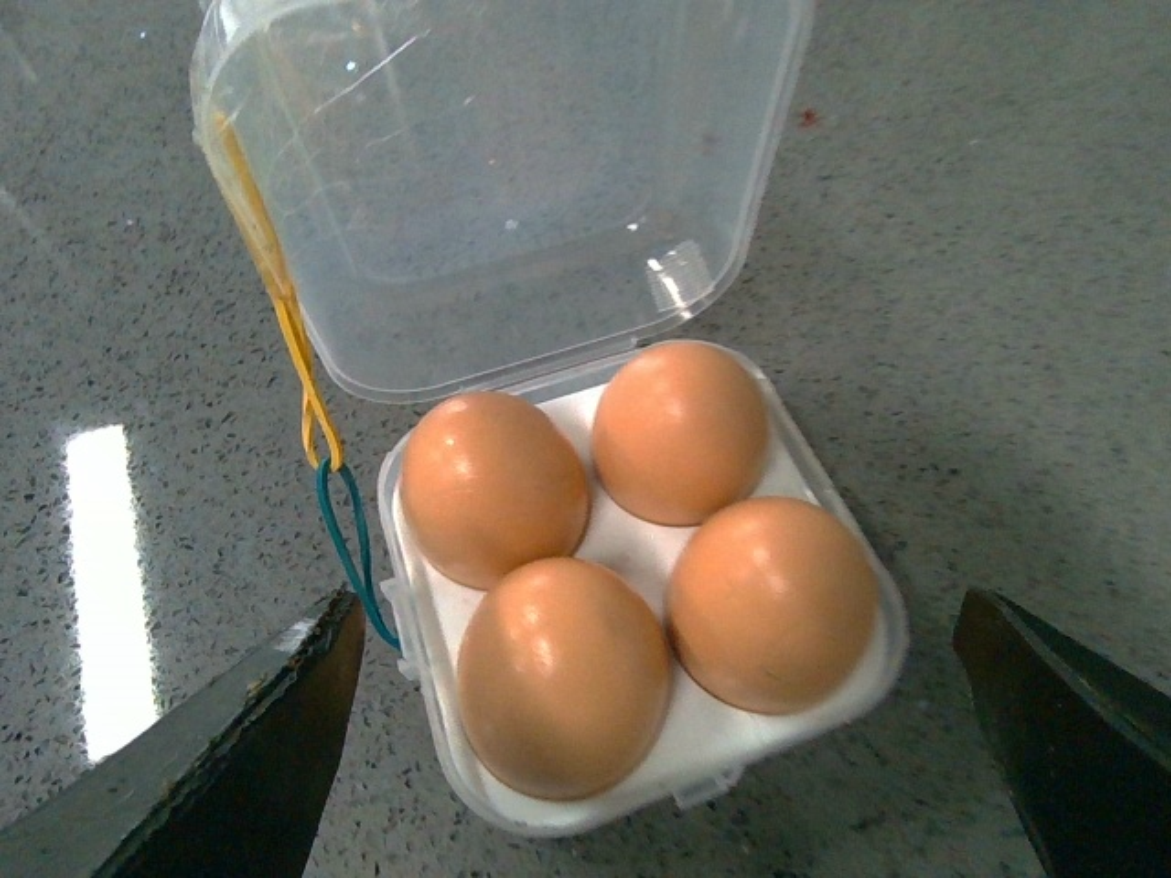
the egg grip opening	4.2 centimeters
depth at the egg	12.7 centimeters
the box z distance from camera	13.8 centimeters
d(the box at [608, 800], the egg at [560, 674])	3.1 centimeters
